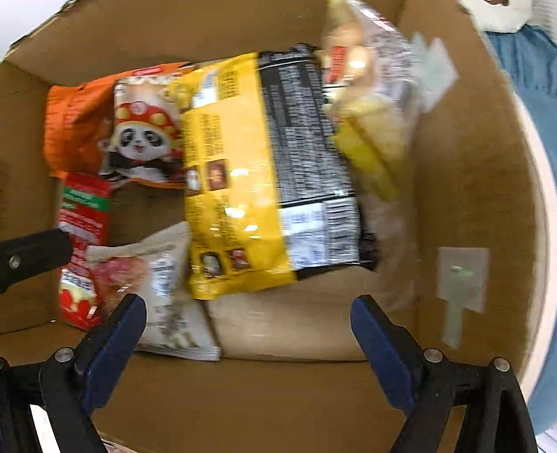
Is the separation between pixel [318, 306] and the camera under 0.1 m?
no
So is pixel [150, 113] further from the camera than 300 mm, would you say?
no
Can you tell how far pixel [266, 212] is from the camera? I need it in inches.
5.1
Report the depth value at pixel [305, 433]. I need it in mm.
101
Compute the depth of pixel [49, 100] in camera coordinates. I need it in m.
0.133
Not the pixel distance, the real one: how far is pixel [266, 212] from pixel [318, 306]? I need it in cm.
7.2
